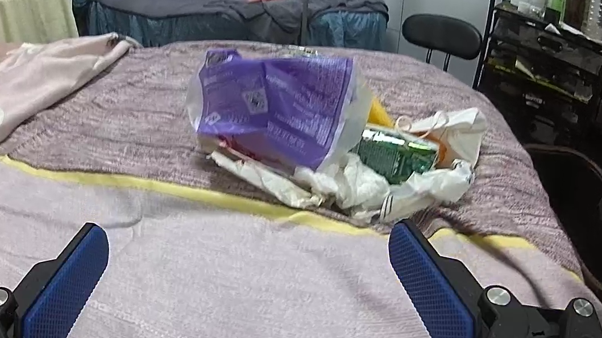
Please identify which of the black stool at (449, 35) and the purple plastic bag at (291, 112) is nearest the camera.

the purple plastic bag

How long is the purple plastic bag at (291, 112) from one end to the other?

0.157 m

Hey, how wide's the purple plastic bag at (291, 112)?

0.083 m

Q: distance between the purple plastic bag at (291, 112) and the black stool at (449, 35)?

1.030 m

